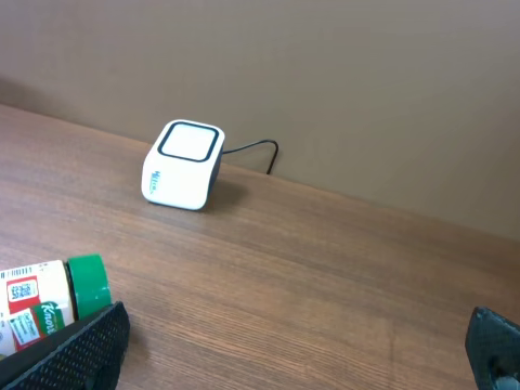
**If an object at the centre and the green lid located at (86,265) were listed from left to right, would the green lid located at (86,265) be listed after or before the centre object?**
Before.

**Should a stitched panorama frame go on the right or left edge to reveal more space on the white barcode scanner located at (184,156)'s side of the gripper?**
Left.

**With the camera's rightward direction counted as positive, is the sideways correction the gripper needs to line up with the green lid located at (86,265) positive or negative?**
Negative.

**Rebuilding this photo as paper cutout layers, should the green lid located at (86,265) be placed in front of the white barcode scanner located at (184,156)?**
Yes.

**If the white barcode scanner located at (184,156) and the green lid located at (86,265) were towed in a line straight toward the camera, would the white barcode scanner located at (184,156) be in front?**
No.

